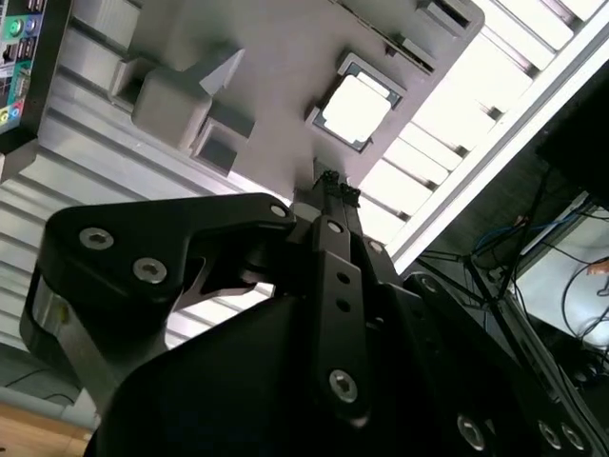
The point at (330, 252) is at a depth of 107 millimetres.
The camera is separated from the point at (62, 267) by 69 millimetres.
In camera coordinates, the point at (206, 215) has a depth of 98 millimetres.
